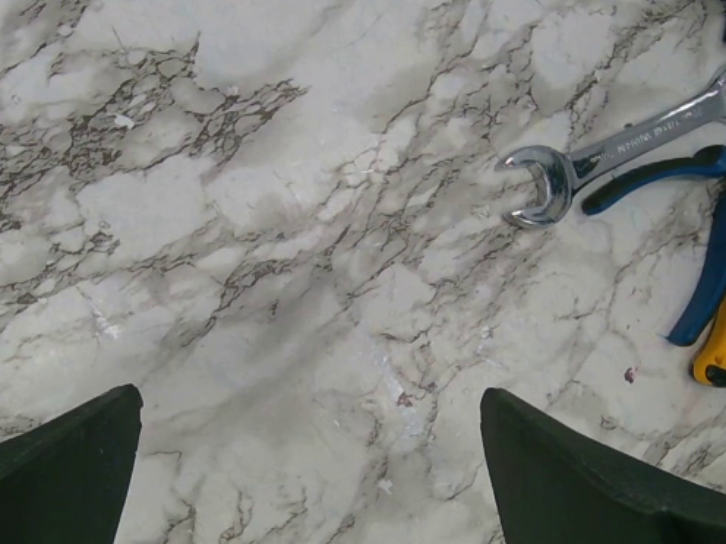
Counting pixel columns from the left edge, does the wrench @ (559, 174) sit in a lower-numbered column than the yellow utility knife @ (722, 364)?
Yes.
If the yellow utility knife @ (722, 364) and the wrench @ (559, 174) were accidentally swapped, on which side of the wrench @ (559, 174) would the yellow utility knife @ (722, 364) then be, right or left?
Left.
